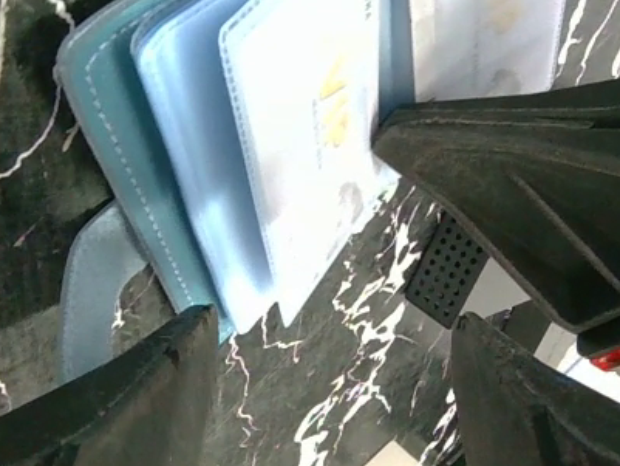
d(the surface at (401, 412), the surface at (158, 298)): 23.7 cm
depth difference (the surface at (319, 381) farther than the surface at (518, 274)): 7.6 cm
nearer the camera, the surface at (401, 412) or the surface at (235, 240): the surface at (235, 240)
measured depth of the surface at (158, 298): 17.0 cm
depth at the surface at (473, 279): 26.1 cm
